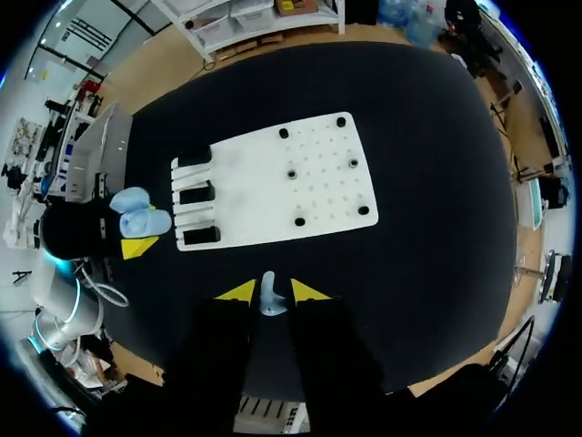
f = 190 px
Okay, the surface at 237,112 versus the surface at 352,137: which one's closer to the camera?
The surface at 352,137 is closest.
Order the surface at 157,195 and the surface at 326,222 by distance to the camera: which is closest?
The surface at 326,222 is the nearer one.
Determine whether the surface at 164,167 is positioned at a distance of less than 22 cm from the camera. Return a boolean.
false
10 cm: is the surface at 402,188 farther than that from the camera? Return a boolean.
true
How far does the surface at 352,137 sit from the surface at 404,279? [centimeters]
I'd say 20.6 cm.
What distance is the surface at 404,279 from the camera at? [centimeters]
It's roughly 21.2 cm from the lens.
